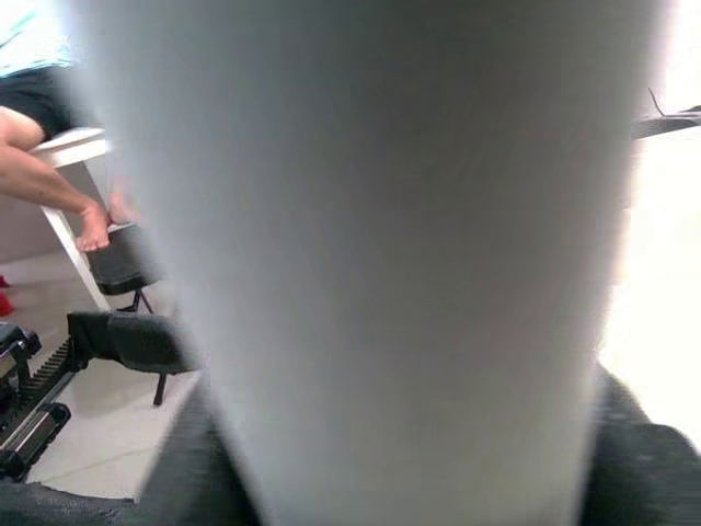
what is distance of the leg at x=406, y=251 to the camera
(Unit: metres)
0.046
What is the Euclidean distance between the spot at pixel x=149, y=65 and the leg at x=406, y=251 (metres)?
0.032
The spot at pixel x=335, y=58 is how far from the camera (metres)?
0.040
